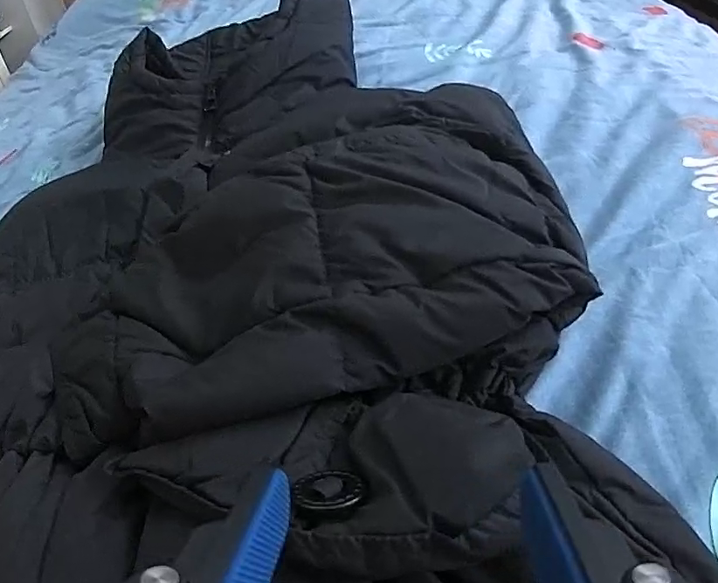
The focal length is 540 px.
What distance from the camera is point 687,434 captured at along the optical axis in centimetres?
22.9

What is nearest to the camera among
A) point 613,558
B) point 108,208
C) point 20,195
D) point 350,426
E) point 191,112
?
point 613,558

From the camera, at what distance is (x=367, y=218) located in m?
0.269

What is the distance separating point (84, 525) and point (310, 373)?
0.134 metres

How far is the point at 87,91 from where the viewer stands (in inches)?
32.27

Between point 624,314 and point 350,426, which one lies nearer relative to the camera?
point 350,426

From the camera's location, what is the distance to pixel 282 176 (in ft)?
0.983

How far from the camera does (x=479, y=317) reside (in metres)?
0.238

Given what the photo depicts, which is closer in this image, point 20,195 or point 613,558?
point 613,558

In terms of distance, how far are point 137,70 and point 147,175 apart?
169 millimetres

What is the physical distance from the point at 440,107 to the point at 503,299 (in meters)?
0.170

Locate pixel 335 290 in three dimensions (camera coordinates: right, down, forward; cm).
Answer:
(-1.1, -0.1, 25.2)

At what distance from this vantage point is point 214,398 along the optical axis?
22.9 cm

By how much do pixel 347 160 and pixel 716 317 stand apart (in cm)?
23.9

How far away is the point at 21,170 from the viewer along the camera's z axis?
65.1 cm

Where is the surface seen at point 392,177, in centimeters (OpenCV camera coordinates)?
(1.8, -6.2, 28.6)

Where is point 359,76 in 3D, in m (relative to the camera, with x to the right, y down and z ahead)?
(-0.003, -0.247, 0.582)

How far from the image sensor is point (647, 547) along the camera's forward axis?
0.170m

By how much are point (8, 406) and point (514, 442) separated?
12.05 inches

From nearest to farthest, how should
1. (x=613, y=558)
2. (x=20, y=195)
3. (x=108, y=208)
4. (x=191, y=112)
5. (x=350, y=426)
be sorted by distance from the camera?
(x=613, y=558) → (x=350, y=426) → (x=108, y=208) → (x=191, y=112) → (x=20, y=195)

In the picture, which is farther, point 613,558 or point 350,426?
point 350,426

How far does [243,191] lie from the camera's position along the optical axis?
302mm

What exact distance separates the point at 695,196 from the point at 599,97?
0.558 feet
